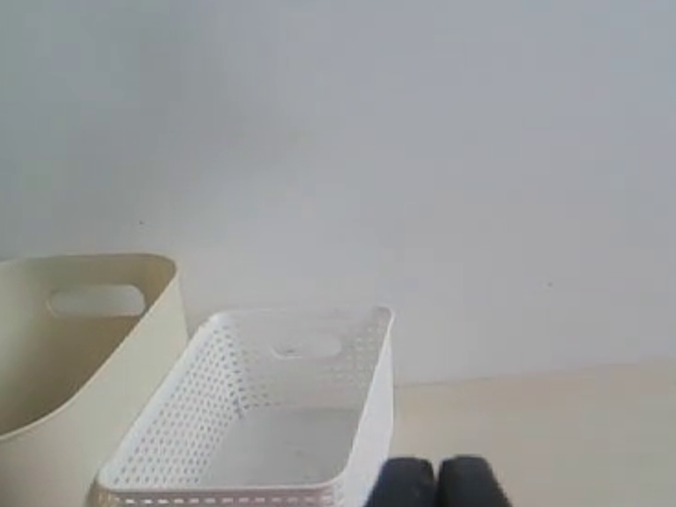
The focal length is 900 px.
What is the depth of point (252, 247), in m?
0.68
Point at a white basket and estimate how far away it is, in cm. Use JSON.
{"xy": [215, 500], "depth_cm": 49.4}
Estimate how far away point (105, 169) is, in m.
0.65
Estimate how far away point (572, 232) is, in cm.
67.7
